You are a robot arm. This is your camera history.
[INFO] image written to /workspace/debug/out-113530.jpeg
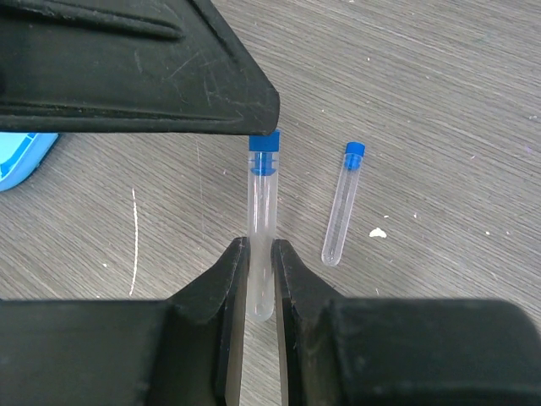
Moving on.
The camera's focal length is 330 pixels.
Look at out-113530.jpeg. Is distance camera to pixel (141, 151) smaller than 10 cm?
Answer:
no
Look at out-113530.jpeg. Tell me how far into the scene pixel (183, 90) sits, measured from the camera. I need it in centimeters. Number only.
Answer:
8.6
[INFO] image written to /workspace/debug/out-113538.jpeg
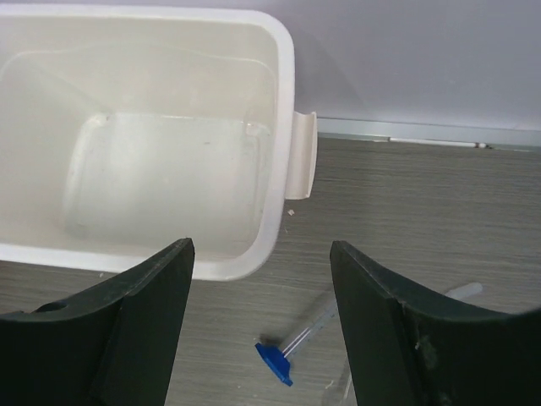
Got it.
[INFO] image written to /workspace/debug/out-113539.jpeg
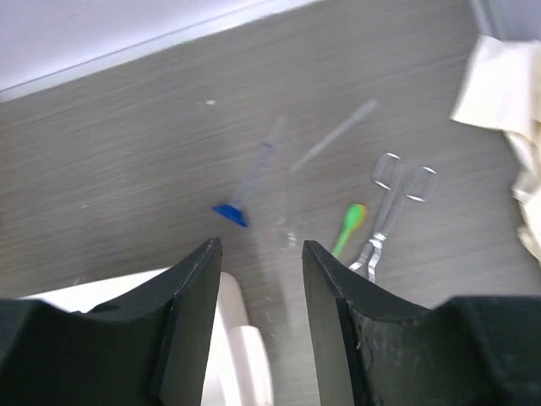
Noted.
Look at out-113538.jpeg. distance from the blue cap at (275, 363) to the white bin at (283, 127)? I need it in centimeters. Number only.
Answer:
26.5
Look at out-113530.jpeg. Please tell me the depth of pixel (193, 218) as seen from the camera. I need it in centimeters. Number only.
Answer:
24.2
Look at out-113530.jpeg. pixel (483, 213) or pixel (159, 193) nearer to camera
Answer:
pixel (483, 213)
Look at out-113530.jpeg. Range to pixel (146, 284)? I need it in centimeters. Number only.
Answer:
23.8
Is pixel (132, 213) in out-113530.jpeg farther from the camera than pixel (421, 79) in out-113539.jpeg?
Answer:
no
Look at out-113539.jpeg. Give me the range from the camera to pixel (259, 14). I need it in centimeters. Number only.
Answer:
50.8
